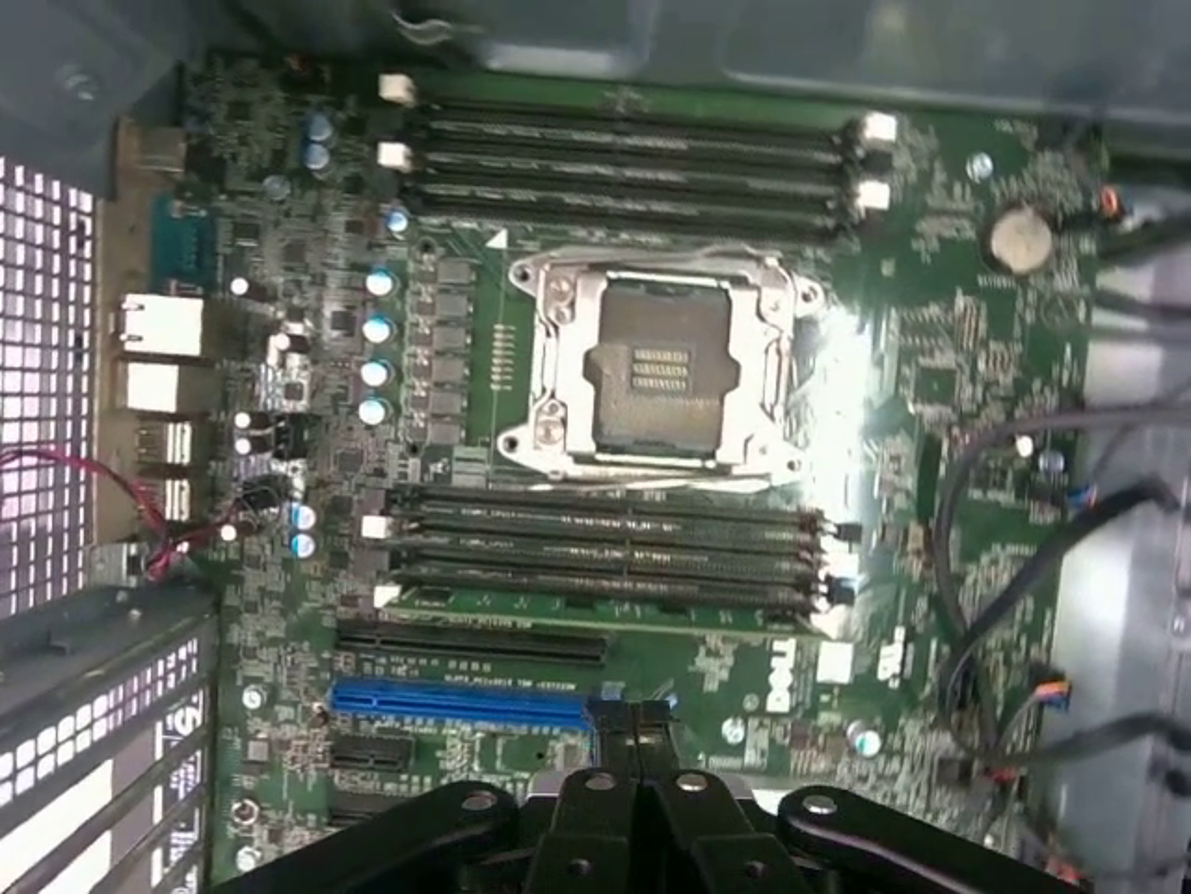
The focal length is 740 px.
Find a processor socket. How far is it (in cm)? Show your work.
Location: (663, 352)
Edge pixels: (534, 357), (791, 374)
Apparent span = √((791 - 534)² + (374 - 357)²) = 258 px
True span ≈ 8.4 cm
Distance from the camera = focal length · true span / apparent span = 740 · 8.4 / 258 = 24.1 cm
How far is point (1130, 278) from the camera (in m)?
0.254
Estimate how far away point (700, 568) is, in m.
0.246
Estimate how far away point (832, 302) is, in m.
0.242
